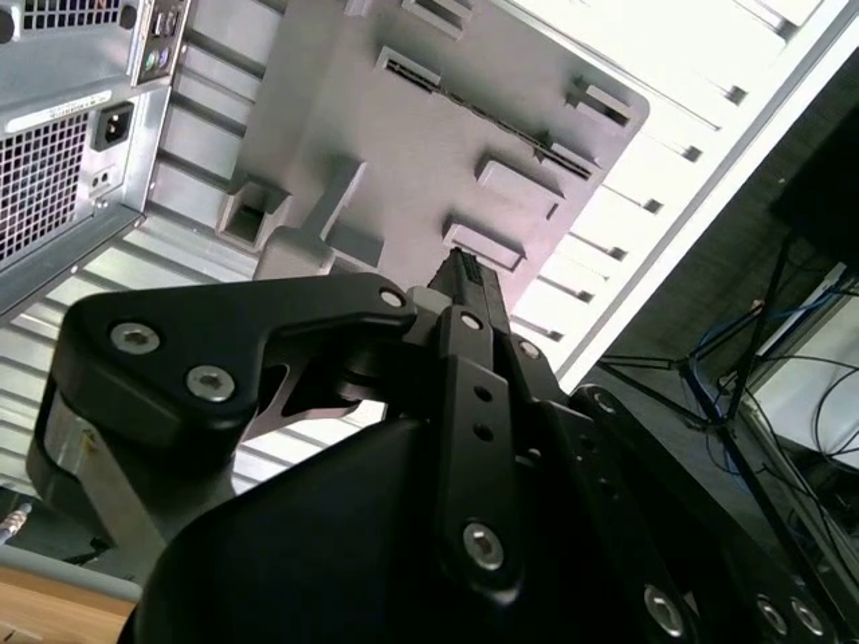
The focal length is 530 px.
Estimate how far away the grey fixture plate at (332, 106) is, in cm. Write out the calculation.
Physical size ≈ 21.5 cm
Edge pixels: (274, 47), (579, 212)
Size in the image = √((579 - 274)² + (212 - 47)²) = 347 px
Depth = focal length · physical size / size in the image = 530 · 21.5 / 347 = 32.8 cm
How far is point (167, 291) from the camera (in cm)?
8.6
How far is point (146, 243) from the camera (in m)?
0.388
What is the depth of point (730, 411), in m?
1.083
